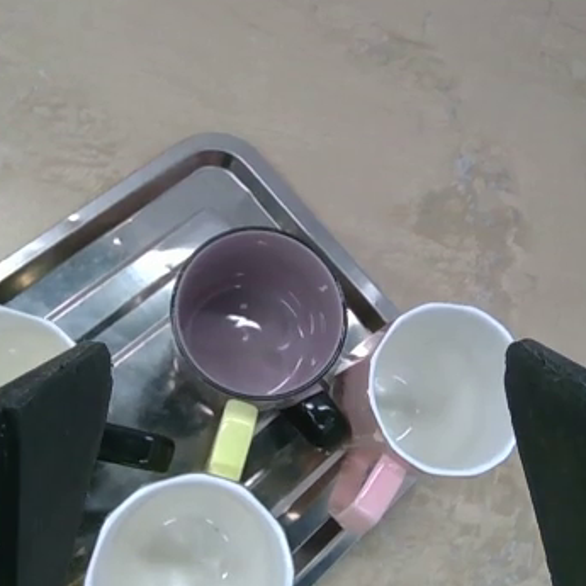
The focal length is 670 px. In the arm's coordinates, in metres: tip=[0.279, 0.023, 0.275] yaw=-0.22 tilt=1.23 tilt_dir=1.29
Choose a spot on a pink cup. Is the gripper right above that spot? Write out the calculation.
Pink cup: at (442, 389)
Spot straight below the gripper: (242, 433)
Error right in the image ~ 0.115 m
Error up in the image ~ 0.032 m
Image right, in the arm's axes = (cos(yaw), sin(yaw)) = (cos(-0.22), sin(-0.22)) = (0.976, -0.218)
Image up, in the arm's axes = (-sin(yaw), cos(yaw)) = (0.218, 0.976)
Move = error right * image right + error up * image up = 0.115 * (0.976, -0.218) + 0.032 * (0.218, 0.976) = (0.119, 0.006) m
Target = tip + move = (0.279, 0.023) + (0.119, 0.006) = (0.398, 0.029) m
Distance to move = sqrt(0.119**2 + 0.006**2) = 0.119 m
Lined up (within 0.02 m)? 0.119 >= 0.02, so no
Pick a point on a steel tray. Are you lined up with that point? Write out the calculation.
Steel tray: at (123, 196)
Spot straight below the gripper: (242, 433)
Error right in the image ~ -0.073 m
Error up in the image ~ 0.154 m
Image right, in the arm's axes = (cos(yaw), sin(yaw)) = (cos(-0.22), sin(-0.22)) = (0.976, -0.218)
Image up, in the arm's axes = (-sin(yaw), cos(yaw)) = (0.218, 0.976)
Move = error right * image right + error up * image up = -0.073 * (0.976, -0.218) + 0.154 * (0.218, 0.976) = (-0.038, 0.166) m
Target = tip + move = (0.279, 0.023) + (-0.038, 0.166) = (0.241, 0.189) m
Distance to move = sqrt((-0.038)**2 + 0.166**2) = 0.170 m
Lined up (within 0.02 m)? 0.170 >= 0.02, so no
